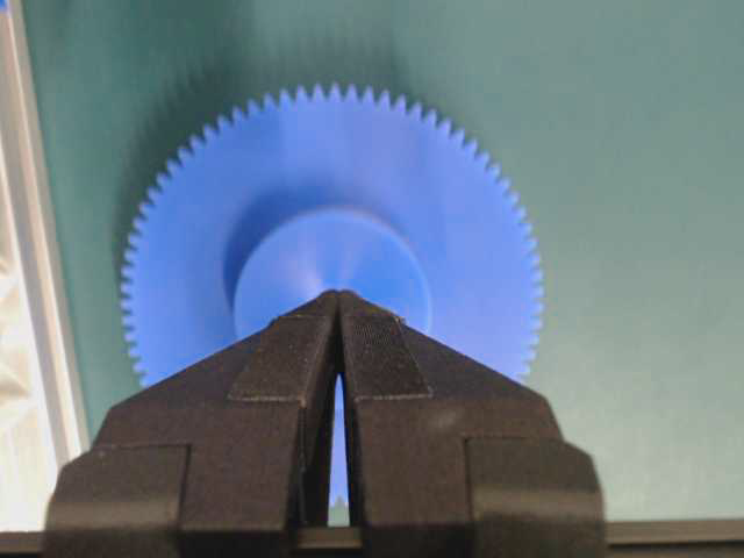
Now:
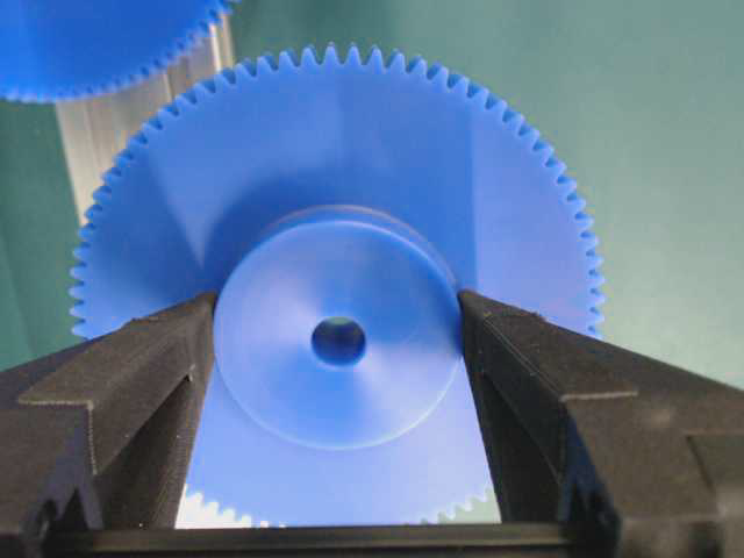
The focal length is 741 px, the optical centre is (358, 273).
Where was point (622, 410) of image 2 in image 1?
on the gripper
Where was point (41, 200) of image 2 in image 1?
out of view
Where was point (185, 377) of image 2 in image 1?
on the gripper
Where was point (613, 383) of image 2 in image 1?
on the gripper
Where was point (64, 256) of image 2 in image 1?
out of view
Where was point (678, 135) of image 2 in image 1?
[593, 193]
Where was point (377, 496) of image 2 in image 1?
out of view
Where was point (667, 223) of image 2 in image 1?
[588, 304]
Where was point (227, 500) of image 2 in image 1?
out of view
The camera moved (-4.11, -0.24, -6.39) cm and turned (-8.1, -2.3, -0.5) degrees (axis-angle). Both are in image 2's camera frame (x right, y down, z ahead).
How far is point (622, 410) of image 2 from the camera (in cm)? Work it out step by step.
Match in image 1: it moves with the camera, so can't triangulate
Depth by eye ≈ 9.3 cm
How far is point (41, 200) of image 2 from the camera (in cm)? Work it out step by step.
Match in image 1: out of view, so can't triangulate
Depth by eye ≈ 29.4 cm
